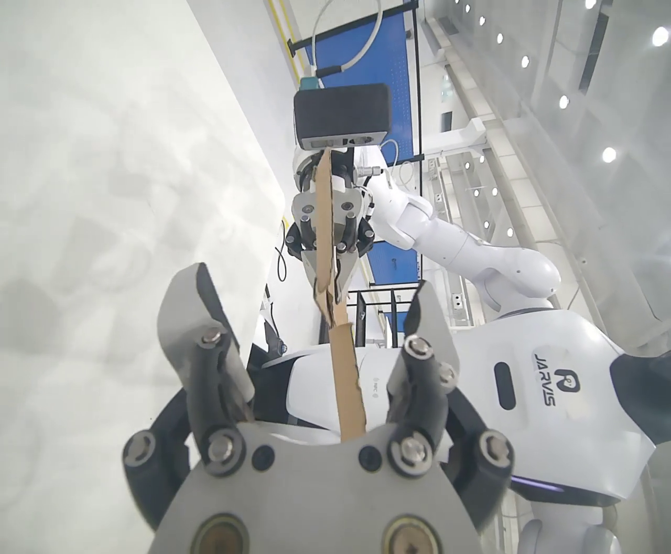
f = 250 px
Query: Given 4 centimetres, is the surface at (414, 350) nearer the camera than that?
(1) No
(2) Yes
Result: (1)
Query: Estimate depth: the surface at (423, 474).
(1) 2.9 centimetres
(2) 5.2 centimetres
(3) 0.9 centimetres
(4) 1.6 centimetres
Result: (2)
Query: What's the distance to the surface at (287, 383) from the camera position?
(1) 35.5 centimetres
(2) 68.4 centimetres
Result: (2)
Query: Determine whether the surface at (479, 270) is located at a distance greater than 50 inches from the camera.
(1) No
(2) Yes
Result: (1)
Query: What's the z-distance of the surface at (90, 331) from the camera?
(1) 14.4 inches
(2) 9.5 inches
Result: (2)
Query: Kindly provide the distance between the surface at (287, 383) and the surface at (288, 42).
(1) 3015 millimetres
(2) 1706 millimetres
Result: (1)
